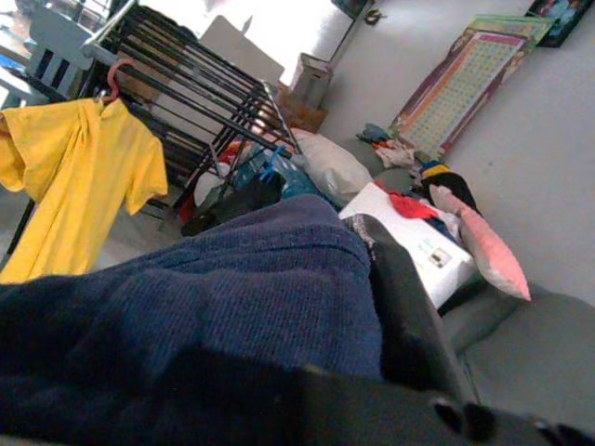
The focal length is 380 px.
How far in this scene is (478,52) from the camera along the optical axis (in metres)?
1.657

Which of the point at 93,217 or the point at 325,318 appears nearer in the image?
the point at 325,318

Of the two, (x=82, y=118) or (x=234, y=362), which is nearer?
(x=234, y=362)

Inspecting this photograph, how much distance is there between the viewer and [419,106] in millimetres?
1825

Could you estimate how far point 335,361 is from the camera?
0.214ft

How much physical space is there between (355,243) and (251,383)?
0.105 ft

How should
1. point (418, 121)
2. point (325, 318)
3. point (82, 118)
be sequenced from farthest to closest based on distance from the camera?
point (418, 121) → point (82, 118) → point (325, 318)

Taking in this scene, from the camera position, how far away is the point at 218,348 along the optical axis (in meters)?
0.065

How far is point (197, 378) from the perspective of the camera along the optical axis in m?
0.067

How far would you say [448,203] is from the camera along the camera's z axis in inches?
42.41

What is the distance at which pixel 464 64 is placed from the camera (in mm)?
1698

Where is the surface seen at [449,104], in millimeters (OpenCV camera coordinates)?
(680, -510, 1668)

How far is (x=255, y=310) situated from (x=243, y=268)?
0.014 m

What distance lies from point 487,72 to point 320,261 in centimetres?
180.4

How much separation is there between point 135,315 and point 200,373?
15 millimetres

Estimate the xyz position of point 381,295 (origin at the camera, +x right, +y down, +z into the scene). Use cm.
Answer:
(1.6, 1.4, 7.0)

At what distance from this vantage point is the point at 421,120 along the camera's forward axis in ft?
5.807

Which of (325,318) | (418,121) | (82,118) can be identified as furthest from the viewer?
(418,121)

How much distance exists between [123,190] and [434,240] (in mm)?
742

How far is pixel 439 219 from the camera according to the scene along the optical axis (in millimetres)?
963

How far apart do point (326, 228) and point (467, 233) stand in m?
0.963

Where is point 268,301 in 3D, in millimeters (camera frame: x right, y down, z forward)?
(-5, 14, 64)
